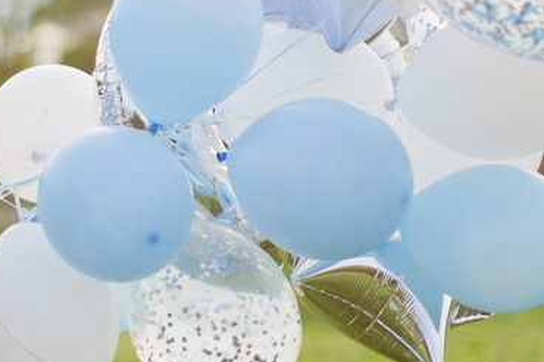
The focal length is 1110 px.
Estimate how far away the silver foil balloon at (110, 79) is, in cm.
152.9
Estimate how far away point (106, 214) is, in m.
1.299
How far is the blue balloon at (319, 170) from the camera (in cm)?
128.0
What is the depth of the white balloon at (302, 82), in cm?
151.4
